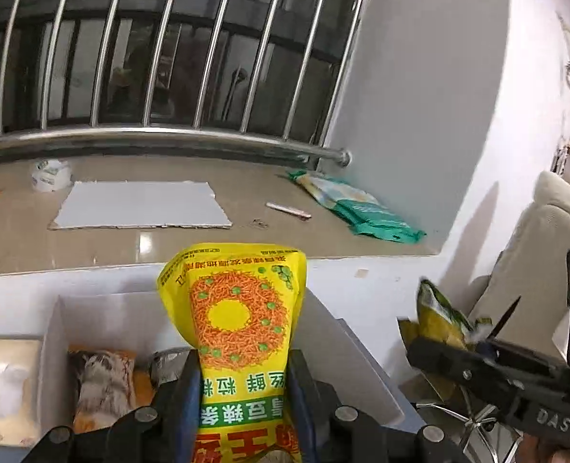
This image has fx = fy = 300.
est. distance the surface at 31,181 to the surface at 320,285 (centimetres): 60.7
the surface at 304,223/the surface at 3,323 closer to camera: surface at 3,323
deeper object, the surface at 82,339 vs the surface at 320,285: surface at 320,285
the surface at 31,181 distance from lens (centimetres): 43.6
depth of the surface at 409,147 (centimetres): 72.7
